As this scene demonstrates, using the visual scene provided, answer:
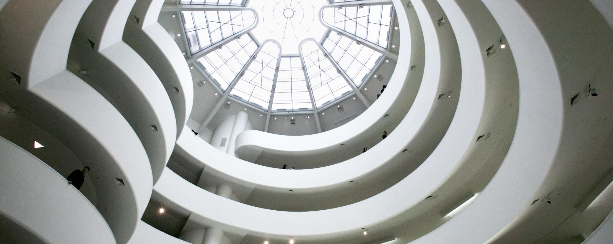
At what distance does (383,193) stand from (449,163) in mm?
3939

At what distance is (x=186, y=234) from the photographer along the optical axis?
1719cm

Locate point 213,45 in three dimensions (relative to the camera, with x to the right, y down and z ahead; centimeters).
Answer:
(-678, -560, 2358)

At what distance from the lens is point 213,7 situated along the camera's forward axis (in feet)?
67.4

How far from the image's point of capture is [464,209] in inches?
460

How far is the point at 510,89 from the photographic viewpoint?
11438 mm

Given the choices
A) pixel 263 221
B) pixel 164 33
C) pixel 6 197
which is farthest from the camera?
pixel 263 221

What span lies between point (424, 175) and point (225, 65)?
1717 centimetres

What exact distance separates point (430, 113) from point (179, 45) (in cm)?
1654

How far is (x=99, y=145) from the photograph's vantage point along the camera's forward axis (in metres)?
9.81

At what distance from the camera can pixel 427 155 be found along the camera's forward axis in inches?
712

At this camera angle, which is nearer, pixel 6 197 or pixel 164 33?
pixel 6 197

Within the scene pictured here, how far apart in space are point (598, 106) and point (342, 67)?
62.4ft

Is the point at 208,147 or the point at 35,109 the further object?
the point at 208,147

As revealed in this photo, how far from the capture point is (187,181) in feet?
58.2

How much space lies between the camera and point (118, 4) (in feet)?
33.6

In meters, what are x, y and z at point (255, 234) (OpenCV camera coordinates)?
(-2.74, 6.11, 17.42)

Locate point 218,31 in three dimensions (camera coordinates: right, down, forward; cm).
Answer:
(-634, -653, 2338)

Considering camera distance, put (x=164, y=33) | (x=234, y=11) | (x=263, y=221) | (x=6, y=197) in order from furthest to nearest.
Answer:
(x=234, y=11) > (x=263, y=221) > (x=164, y=33) > (x=6, y=197)

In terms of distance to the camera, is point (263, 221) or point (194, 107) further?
point (194, 107)

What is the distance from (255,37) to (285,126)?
304 inches

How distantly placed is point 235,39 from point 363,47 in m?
9.74

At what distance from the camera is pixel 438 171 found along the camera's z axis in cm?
1402
